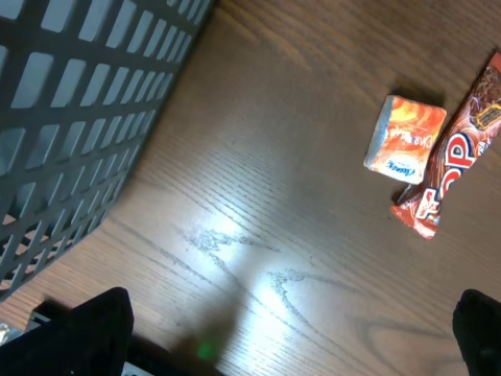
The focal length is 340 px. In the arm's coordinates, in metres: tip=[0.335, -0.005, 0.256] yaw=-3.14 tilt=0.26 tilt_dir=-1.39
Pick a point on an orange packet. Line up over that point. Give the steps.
Orange packet: at (409, 121)
Spot straight below the gripper: (301, 168)
Error right in the image: about 0.098 m
Error up in the image: about 0.051 m
Image right, in the arm's axes = (cos(yaw), sin(yaw)) = (cos(-3.14), sin(-3.14)) = (-1.000, -0.002)
Image up, in the arm's axes = (-sin(yaw), cos(yaw)) = (0.002, -1.000)
Move = error right * image right + error up * image up = 0.098 * (-1.000, -0.002) + 0.051 * (0.002, -1.000) = (-0.098, -0.051) m
Target = tip + move = (0.335, -0.005) + (-0.098, -0.051) = (0.237, -0.056) m
Length of the move = sqrt((-0.098)^2 + (-0.051)^2) = 0.110 m
Lined up already (within 0.02 m)? 0.110 >= 0.02, so no
